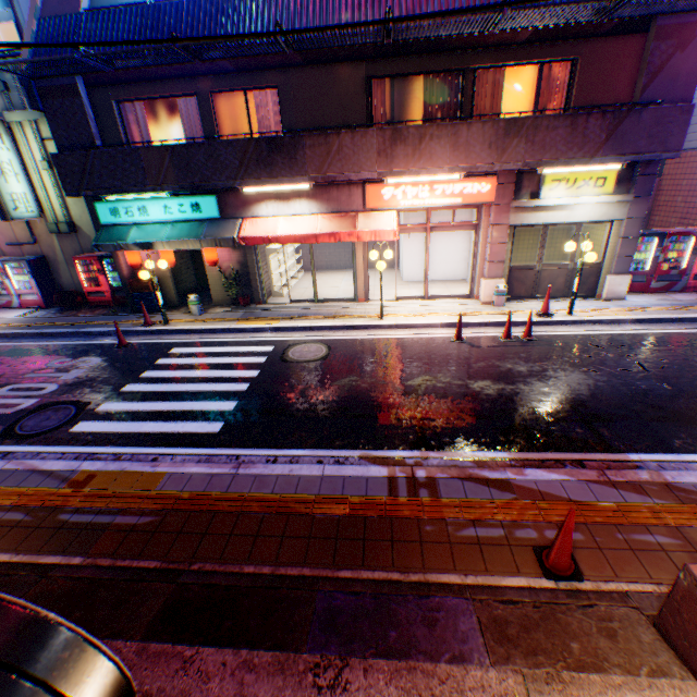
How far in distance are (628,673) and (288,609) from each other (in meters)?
3.00

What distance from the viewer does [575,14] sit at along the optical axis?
8.34 metres

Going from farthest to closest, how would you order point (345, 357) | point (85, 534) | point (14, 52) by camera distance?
point (14, 52) → point (345, 357) → point (85, 534)

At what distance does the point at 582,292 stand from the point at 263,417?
11447 millimetres

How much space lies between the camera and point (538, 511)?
455cm

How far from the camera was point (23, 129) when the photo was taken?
42.5 feet

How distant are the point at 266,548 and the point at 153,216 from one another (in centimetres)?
1192

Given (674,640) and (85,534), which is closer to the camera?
(674,640)

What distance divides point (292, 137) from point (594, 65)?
8.58m

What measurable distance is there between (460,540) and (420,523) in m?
0.50

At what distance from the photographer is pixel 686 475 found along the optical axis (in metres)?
4.95

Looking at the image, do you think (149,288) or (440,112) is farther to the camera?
(149,288)

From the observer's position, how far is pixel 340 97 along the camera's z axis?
34.2 feet

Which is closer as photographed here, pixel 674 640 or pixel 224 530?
pixel 674 640

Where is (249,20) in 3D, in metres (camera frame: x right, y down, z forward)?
(-2.62, -8.72, 9.25)

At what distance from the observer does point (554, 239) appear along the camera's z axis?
14.0m

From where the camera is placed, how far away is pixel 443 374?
8.38 metres

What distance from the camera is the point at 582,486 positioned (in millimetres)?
4883

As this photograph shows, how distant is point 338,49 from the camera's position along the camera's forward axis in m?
9.14

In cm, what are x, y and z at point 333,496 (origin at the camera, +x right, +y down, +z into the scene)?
(-21, 210, 496)

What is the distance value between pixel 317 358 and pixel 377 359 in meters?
1.64

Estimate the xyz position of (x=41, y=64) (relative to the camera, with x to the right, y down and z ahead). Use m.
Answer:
(-8.56, -7.92, 9.73)

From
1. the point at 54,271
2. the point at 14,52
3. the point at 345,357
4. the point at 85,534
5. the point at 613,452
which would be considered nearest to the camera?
the point at 85,534
